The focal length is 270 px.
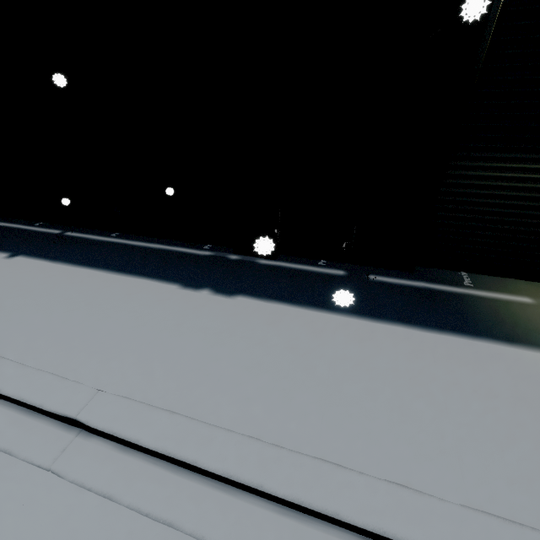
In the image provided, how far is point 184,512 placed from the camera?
92.4 inches

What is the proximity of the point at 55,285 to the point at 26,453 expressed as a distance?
9.93 feet

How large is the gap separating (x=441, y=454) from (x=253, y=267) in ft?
12.6

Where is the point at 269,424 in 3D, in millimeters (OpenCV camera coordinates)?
(-4, 1593, 2777)

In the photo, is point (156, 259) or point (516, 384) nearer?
point (516, 384)

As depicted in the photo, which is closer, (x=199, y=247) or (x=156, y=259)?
(x=156, y=259)

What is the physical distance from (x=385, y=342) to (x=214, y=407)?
2.36 m

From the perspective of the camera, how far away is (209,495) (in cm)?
245

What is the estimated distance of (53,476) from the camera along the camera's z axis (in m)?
2.65

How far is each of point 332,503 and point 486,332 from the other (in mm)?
3139

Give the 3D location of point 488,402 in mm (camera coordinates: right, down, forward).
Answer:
(2378, 1439, 2943)

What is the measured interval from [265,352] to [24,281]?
485 centimetres

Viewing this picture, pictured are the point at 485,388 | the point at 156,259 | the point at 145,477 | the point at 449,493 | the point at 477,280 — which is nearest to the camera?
the point at 449,493

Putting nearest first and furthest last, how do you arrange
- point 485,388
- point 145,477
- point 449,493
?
point 449,493, point 145,477, point 485,388

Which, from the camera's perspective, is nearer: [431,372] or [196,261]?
[431,372]

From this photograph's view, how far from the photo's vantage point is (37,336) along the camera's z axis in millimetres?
3871

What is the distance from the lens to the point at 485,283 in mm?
4766

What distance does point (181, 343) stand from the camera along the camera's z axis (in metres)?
3.70

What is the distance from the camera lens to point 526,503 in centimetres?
222

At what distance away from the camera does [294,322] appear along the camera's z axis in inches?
158

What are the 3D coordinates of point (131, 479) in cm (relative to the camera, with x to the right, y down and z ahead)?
(-132, 199, 256)

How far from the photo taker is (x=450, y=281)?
482 centimetres

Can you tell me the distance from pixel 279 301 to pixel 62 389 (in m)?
3.00
